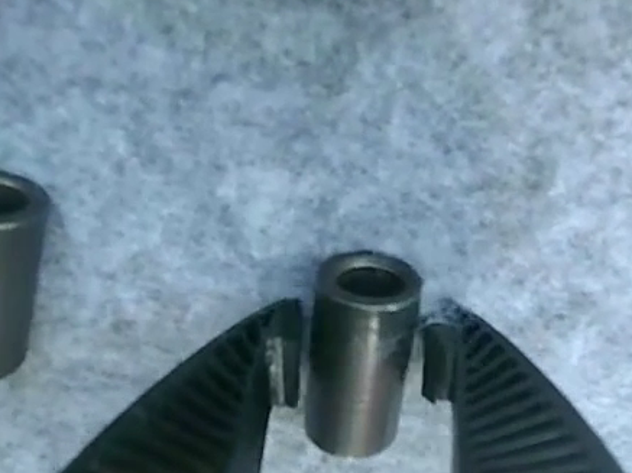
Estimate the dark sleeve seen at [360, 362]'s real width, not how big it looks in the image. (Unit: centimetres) ~1.7 centimetres.
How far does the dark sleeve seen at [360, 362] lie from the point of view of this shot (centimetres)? ~10.3 centimetres.
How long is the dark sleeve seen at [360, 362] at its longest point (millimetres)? ~35 millimetres.
